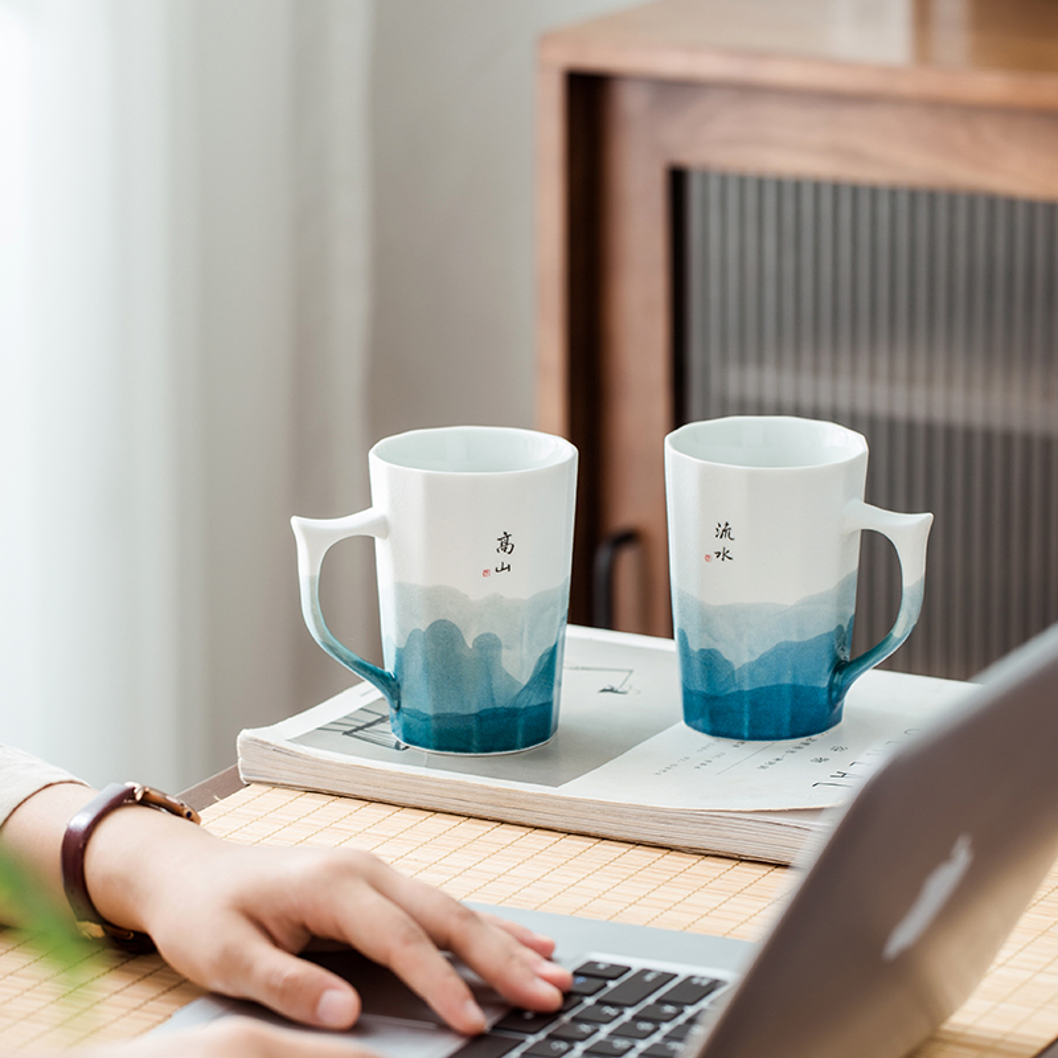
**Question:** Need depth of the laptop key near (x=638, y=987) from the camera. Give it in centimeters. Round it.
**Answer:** about 85 centimeters

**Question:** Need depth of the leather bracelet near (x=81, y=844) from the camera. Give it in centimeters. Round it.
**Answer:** about 92 centimeters

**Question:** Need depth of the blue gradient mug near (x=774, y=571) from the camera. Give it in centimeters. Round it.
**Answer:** about 101 centimeters

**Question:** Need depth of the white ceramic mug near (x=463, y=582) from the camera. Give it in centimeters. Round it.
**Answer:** about 101 centimeters

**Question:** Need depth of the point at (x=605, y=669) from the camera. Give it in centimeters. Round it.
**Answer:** about 112 centimeters

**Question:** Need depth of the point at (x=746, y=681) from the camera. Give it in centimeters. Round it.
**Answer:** about 103 centimeters

